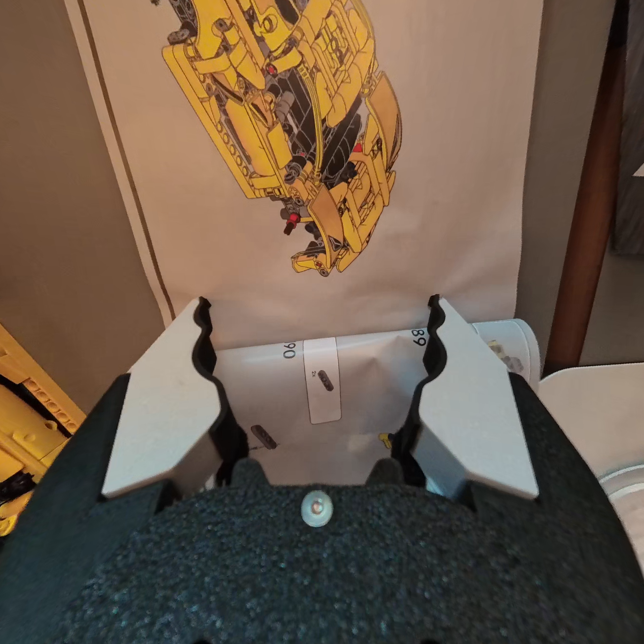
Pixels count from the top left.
Check whether the distance from the camera to pixel (575,327) exceeds 10 centimetres. Write 1 for yes and 0 for no.

1

Tell me the distance from the viewpoint to pixel (25,289). Give it in centimeters.

14.6 centimetres.

I need to know which of pixel (268,265) and pixel (97,356) is farther from the camera.

Pixel (97,356).

